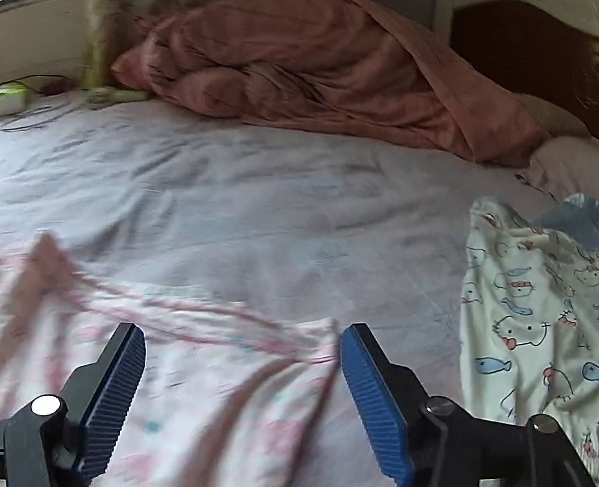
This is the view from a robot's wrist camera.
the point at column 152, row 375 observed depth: 23.3 cm
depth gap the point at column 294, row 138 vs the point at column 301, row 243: 26.7 cm
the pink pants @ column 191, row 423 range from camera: 20.1 cm
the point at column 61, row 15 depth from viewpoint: 84.8 cm
